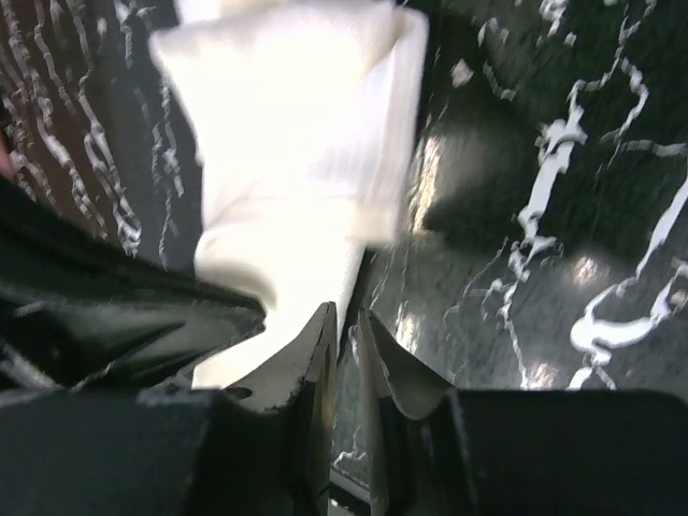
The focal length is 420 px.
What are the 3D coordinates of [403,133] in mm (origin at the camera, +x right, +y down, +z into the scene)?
(19, -44, 145)

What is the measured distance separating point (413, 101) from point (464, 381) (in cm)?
12.3

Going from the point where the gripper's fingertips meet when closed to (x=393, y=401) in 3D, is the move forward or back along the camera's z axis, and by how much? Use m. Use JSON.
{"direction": "back", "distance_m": 0.080}

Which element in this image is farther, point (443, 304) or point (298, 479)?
point (443, 304)

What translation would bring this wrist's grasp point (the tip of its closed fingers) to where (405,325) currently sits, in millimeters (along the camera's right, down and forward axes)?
(28, 9, 45)

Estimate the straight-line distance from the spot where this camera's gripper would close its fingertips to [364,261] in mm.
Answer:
46

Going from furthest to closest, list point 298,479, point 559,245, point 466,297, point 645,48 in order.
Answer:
point 466,297 > point 559,245 > point 645,48 > point 298,479

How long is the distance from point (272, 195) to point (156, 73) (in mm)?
92

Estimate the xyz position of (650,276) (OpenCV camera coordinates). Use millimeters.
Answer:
(94, 4, 130)

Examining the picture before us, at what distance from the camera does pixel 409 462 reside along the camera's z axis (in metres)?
0.053

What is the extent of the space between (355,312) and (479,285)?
0.067m

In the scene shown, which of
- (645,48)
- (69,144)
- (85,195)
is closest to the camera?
(645,48)

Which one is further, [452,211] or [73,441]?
[452,211]

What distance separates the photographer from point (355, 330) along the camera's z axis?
214mm

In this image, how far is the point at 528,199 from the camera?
5.48 inches

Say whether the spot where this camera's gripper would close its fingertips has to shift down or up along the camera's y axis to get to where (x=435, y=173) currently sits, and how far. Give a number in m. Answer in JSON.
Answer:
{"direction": "up", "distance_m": 0.052}

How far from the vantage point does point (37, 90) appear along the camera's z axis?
272 mm

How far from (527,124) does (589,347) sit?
0.274 feet

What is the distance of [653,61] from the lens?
10.7 centimetres

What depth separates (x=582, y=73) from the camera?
0.380 feet

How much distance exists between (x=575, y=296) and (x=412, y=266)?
62mm

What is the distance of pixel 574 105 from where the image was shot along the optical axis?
120 mm

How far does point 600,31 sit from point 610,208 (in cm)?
4.9

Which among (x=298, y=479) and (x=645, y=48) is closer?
(x=298, y=479)

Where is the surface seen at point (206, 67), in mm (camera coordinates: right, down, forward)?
(-60, -83, 177)

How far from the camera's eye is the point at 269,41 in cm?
15.5

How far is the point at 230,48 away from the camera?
166 millimetres
